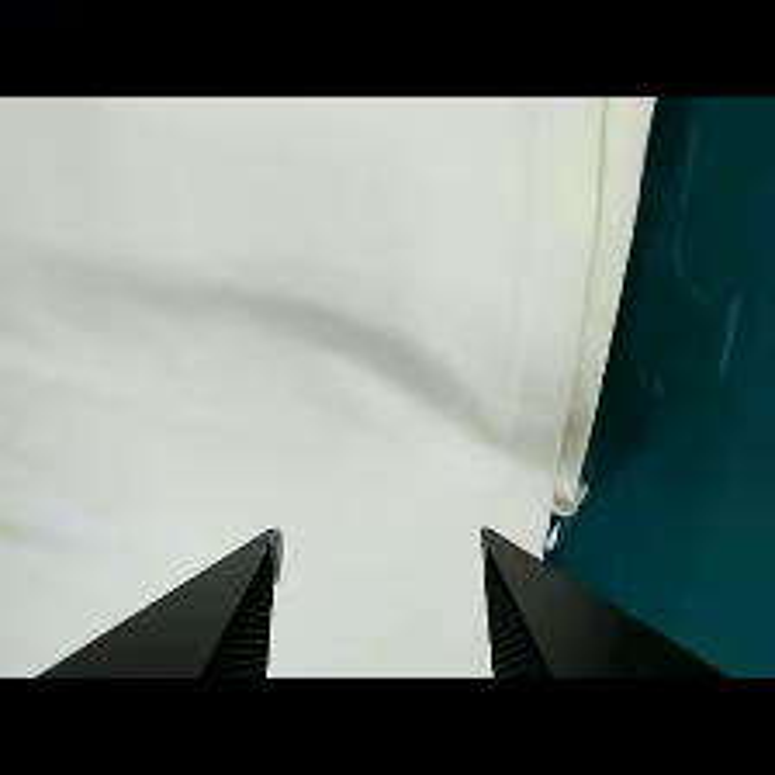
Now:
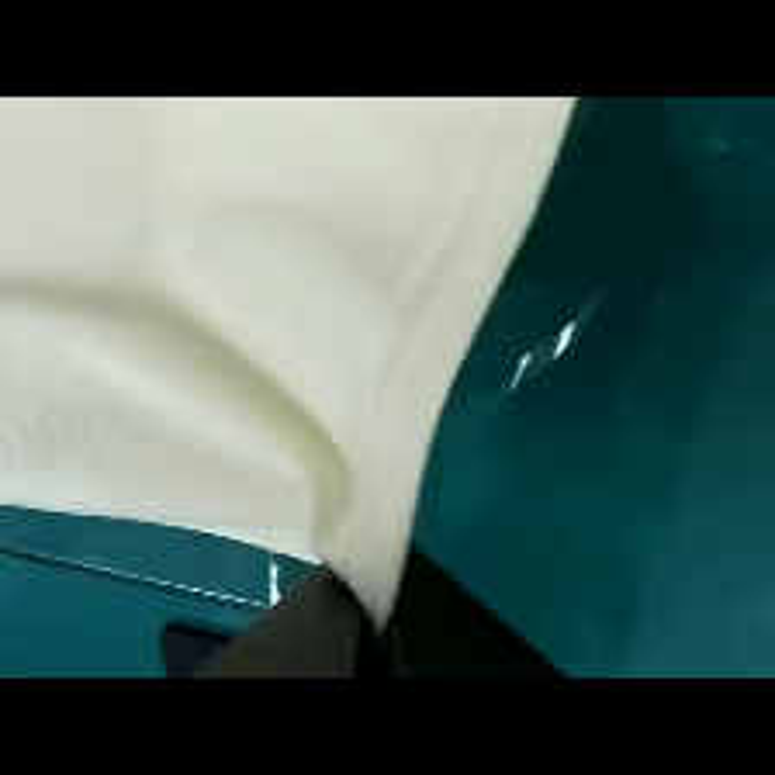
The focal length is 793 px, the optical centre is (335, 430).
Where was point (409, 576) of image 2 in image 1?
on the gripper
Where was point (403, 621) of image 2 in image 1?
on the gripper
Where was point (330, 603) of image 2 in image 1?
on the gripper
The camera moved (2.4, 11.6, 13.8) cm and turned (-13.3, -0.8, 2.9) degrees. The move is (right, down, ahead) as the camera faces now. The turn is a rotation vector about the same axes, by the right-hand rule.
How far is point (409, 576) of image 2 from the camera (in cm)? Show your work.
Same point in image 1: it moves with the camera, so can't triangulate
Depth ≈ 13.7 cm
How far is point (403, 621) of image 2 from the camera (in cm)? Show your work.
Same point in image 1: it moves with the camera, so can't triangulate
Depth ≈ 12.2 cm
